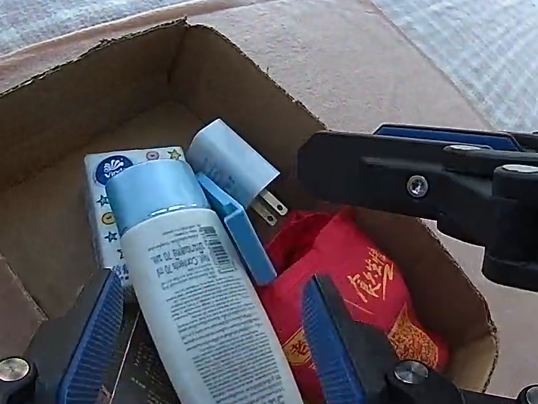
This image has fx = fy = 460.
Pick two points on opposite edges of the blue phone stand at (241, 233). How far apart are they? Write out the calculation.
Physical span ≈ 5.4 cm
Edges: (212, 180), (269, 282)
Span in pixels = √((269 − 212)² + (282 − 180)²) = 117 px
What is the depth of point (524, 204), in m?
0.061
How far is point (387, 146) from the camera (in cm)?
10.7
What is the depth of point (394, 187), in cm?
10.3
